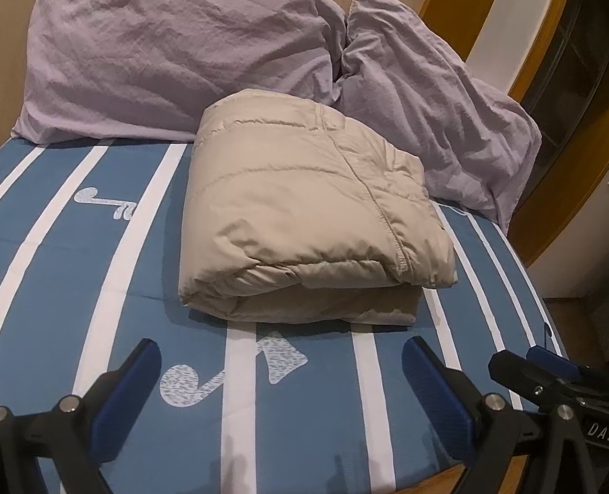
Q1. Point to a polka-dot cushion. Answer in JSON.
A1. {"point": null}

